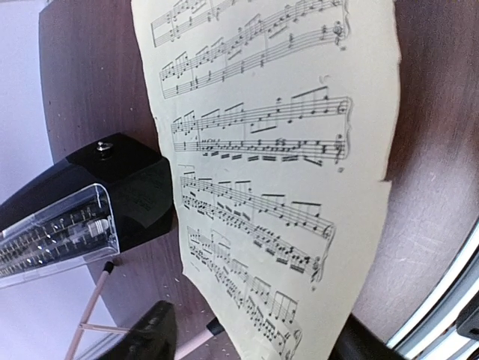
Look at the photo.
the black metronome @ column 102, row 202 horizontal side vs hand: left
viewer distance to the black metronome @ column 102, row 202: 18.7 cm
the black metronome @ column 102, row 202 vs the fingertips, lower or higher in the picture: higher
